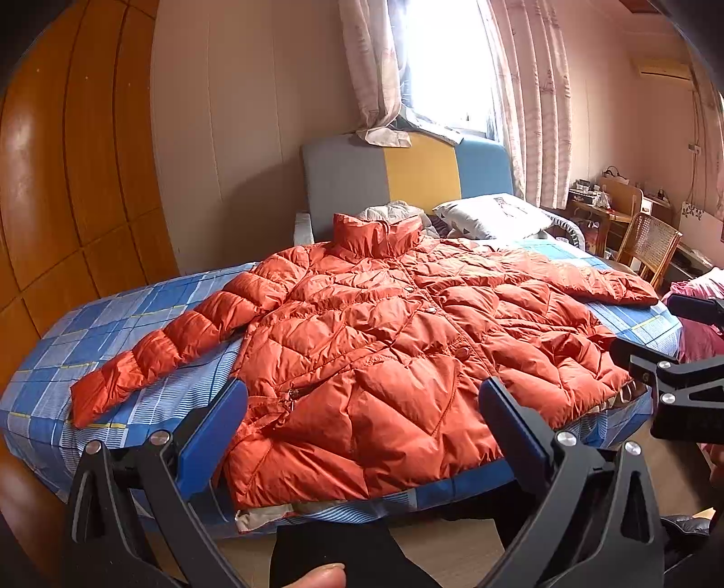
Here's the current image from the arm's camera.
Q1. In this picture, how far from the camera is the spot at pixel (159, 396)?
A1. Estimated at 28.0 cm.

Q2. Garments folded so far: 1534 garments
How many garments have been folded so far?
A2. A total of 1534 garments have been folded so far.

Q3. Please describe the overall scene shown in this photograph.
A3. A quilted orange-red jacket is spread out on a bed covered with blue checked fabric, with dark gripper jaws visible in the foreground. Behind it are a headboard in grey, yellow and blue, and a bright window with patterned curtains. A chair and a cluttered desk stand towards the right side of the room.

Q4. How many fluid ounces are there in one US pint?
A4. 16 US fluid ounces

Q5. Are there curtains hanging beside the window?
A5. Yes, there are.

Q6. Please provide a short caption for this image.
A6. Puffer jacket laid out on a bed

